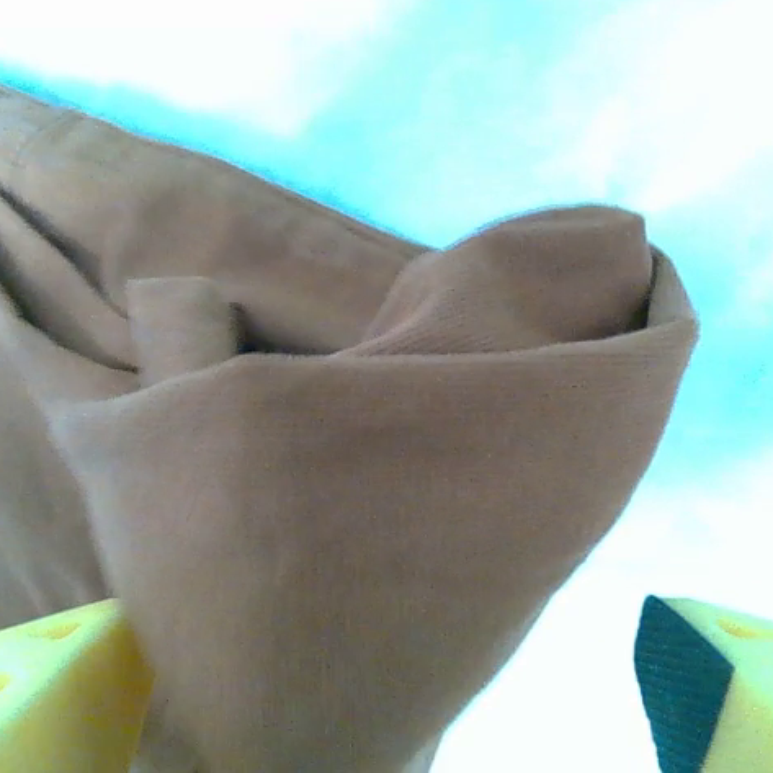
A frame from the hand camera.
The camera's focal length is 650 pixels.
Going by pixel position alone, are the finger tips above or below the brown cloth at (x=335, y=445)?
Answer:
below
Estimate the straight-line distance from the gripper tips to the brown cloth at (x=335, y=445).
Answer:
3.4 centimeters
